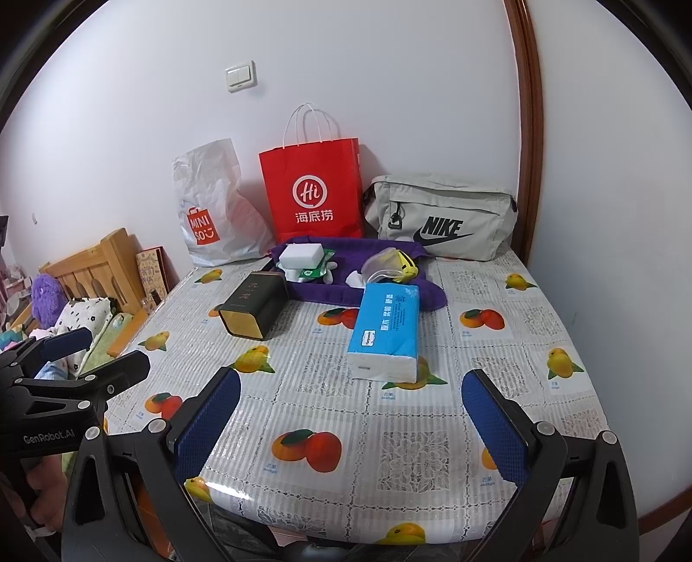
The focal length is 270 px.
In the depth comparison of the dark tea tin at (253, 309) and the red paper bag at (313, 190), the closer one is the dark tea tin.
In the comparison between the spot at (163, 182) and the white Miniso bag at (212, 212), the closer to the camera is the white Miniso bag at (212, 212).
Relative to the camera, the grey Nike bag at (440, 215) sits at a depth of 0.561 m.
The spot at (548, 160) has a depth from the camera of 0.516 m.
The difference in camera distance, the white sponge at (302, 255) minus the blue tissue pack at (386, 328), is 0.174 m.
